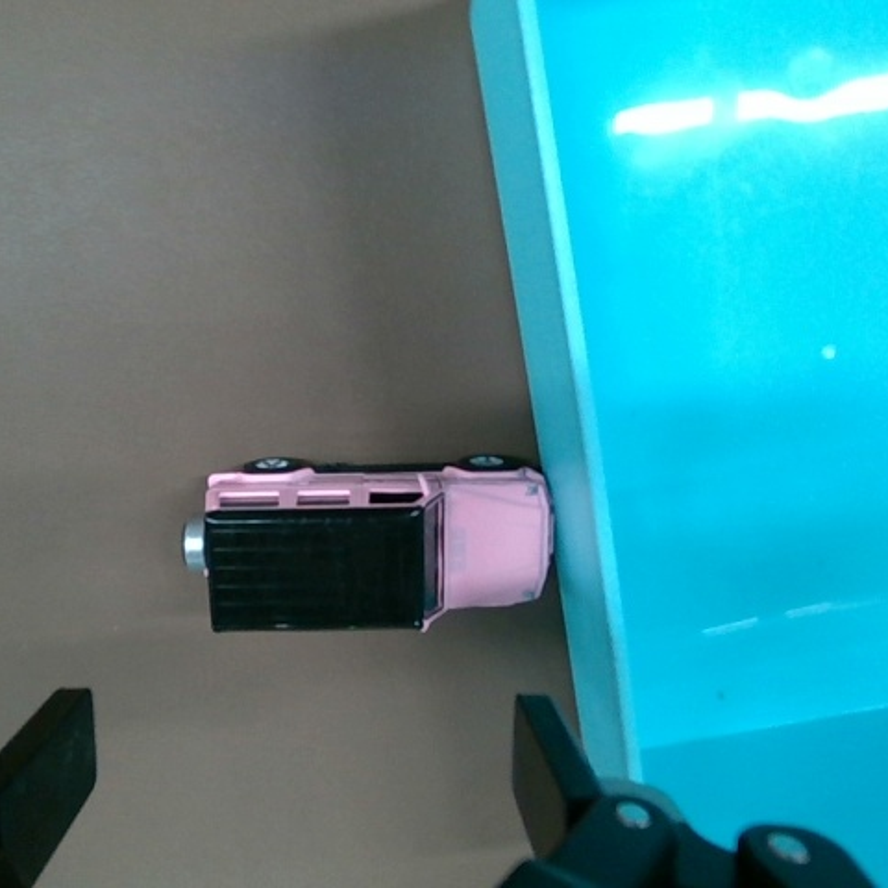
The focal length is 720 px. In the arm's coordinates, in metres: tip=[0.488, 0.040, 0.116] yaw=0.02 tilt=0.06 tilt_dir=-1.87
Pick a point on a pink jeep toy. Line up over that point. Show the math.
Pink jeep toy: pixel (302, 546)
Spot straight below the gripper: (327, 587)
Offset right in the image ≈ -0.008 m
Offset up in the image ≈ 0.015 m
Image right, in the arm's axes = (cos(yaw), sin(yaw)) = (cos(0.02), sin(0.02)) = (1.000, 0.020)
Image up, in the arm's axes = (-sin(yaw), cos(yaw)) = (-0.020, 1.000)
Move = offset right × image right + offset up × image up = -0.008 × (1.000, 0.020) + 0.015 × (-0.020, 1.000) = (-0.008, 0.015) m
New position = tip + move = (0.488, 0.040) + (-0.008, 0.015) = (0.480, 0.055) m
Length of the move = √((-0.008)² + 0.015²) = 0.017 m
Already lined up (within 0.02 m)? 0.017 < 0.02, so yes
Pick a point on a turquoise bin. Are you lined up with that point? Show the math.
Turquoise bin: pixel (720, 167)
Spot straight below the gripper: (327, 587)
Offset right in the image ≈ 0.141 m
Offset up in the image ≈ 0.141 m
Image right, in the arm's axes = (cos(yaw), sin(yaw)) = (cos(0.02), sin(0.02)) = (1.000, 0.020)
Image up, in the arm's axes = (-sin(yaw), cos(yaw)) = (-0.020, 1.000)
Move = offset right × image right + offset up × image up = 0.141 × (1.000, 0.020) + 0.141 × (-0.020, 1.000) = (0.138, 0.144) m
New position = tip + move = (0.488, 0.040) + (0.138, 0.144) = (0.626, 0.184) m
Length of the move = √(0.138² + 0.144²) = 0.199 m
Lined up (within 0.02 m)? 0.199 ≥ 0.02, so no
